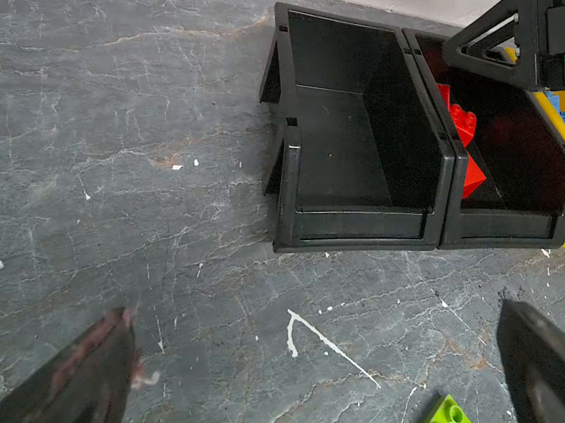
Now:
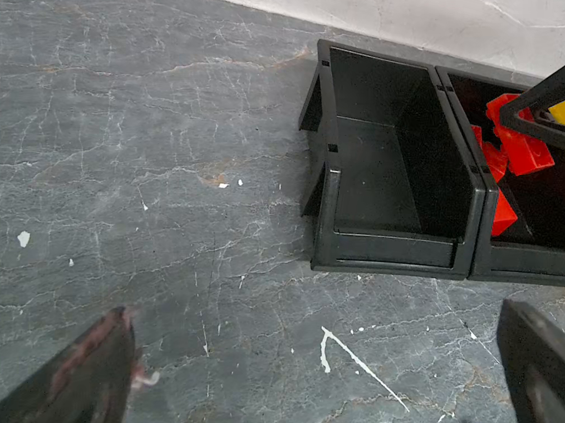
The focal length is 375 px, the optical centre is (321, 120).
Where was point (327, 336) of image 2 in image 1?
[294, 318]
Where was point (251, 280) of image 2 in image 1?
[210, 268]
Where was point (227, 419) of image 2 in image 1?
[186, 418]
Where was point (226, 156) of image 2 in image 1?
[180, 135]
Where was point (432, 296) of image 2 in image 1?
[403, 267]
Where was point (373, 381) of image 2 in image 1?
[343, 360]
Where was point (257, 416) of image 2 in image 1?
[219, 411]
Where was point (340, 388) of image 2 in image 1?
[308, 371]
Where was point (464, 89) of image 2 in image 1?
[433, 53]
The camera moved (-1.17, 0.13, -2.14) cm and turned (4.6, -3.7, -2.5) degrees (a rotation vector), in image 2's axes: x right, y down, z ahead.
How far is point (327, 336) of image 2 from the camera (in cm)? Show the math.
In image 1: (294, 318)
Lens distortion: small, but non-square pixels can throw off triangulation
Estimated depth ≈ 25.1 cm
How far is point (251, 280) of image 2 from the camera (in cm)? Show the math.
In image 1: (210, 268)
Lens distortion: small, but non-square pixels can throw off triangulation
Estimated depth ≈ 26.1 cm
